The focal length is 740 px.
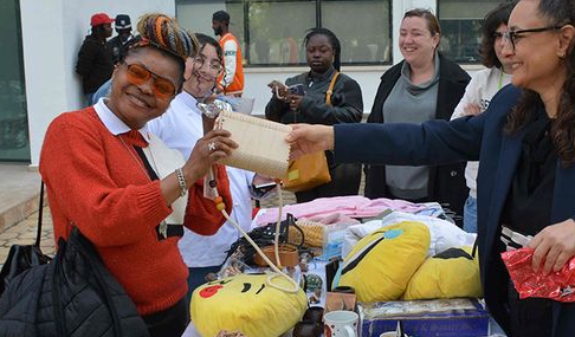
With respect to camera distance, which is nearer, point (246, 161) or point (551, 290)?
point (551, 290)

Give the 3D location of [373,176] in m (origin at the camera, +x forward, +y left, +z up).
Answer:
(4.24, -0.50, -0.05)

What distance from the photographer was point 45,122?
9133 millimetres

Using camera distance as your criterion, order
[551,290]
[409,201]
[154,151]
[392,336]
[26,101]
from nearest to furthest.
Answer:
[551,290] < [392,336] < [154,151] < [409,201] < [26,101]

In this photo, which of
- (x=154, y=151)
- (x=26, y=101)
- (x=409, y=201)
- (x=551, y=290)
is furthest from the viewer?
(x=26, y=101)

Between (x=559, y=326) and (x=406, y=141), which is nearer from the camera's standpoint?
(x=559, y=326)

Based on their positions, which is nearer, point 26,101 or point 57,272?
point 57,272

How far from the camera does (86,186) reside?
2.12 m

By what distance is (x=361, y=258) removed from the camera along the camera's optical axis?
244 centimetres

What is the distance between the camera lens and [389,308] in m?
2.21

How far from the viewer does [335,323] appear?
81.7 inches

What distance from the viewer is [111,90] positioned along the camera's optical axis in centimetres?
235

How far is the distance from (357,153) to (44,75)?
7457mm

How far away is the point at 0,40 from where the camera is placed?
961cm

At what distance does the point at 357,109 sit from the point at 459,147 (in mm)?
2580

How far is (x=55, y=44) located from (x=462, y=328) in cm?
775

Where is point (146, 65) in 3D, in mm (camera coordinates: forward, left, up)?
(2291, 432, 315)

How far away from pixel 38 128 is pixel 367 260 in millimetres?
7619

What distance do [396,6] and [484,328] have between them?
1074 cm

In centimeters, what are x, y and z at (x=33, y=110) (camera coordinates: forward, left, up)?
(917, 309, 70)

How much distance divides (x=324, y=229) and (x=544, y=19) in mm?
1573

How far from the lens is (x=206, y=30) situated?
12769mm

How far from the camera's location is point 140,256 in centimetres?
229
